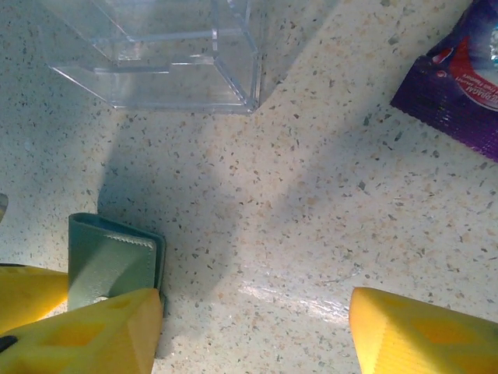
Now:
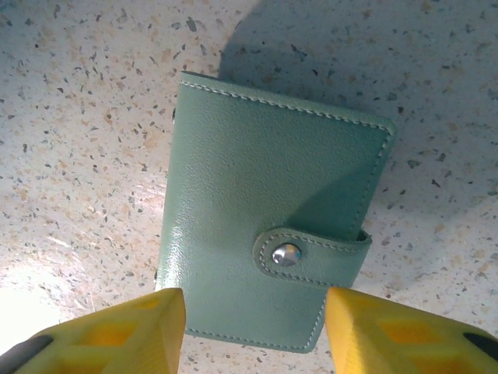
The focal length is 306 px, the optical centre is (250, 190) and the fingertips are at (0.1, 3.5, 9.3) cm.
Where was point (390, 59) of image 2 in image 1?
[168, 201]
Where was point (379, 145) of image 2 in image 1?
[147, 253]
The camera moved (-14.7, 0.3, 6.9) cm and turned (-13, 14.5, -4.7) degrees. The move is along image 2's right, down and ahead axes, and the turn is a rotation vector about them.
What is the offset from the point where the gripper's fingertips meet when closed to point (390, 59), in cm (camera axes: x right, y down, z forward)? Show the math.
Same point in image 1: (168, 201)
Lens distortion: small
Corrected for the turn = (168, 201) rotated by (13, -14.5, 4.7) degrees = (76, 117)
Disparity in x = 76 - 390 = -314 px
Pixels from centre = 76 - 250 = -174 px
Depth = (focal length × move right - pixels from centre × move ahead) / disparity = (306 × (-14.7) - (-174) × 6.9) / (-314) = (-4498.2 - (-1200.6)) / (-314) = -3297.6 / (-314) = 10.5 cm
Right of the camera = (x - centre x) × depth / focal length = (390 - 250) × 10.5 / 306 = 4.8 cm
Down from the camera = (y - centre y) × depth / focal length = (59 - 190) × 10.5 / 306 = -4.5 cm
Offset = (right, down, depth) - fingertips = (4.8, -4.5, 10.5) - (0.1, 3.5, 9.3) = (4.7, -8.0, 1.2) cm
Between the fingers? no
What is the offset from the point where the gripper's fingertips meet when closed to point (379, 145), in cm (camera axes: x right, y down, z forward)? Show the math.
Same point in image 1: (147, 253)
Lens distortion: small
Corrected for the turn = (147, 253) rotated by (13, -14.5, 4.7) degrees = (51, 173)
Disparity in x = 51 - 379 = -328 px
Pixels from centre = 51 - 250 = -199 px
Depth = (focal length × move right - pixels from centre × move ahead) / disparity = (306 × (-14.7) - (-199) × 6.9) / (-328) = (-4498.2 - (-1373.1)) / (-328) = -3125.1 / (-328) = 9.5 cm
Right of the camera = (x - centre x) × depth / focal length = (379 - 250) × 9.5 / 306 = 4.0 cm
Down from the camera = (y - centre y) × depth / focal length = (145 - 190) × 9.5 / 306 = -1.4 cm
Offset = (right, down, depth) - fingertips = (4.0, -1.4, 9.5) - (0.1, 3.5, 9.3) = (3.9, -4.9, 0.2) cm
Between the fingers? no
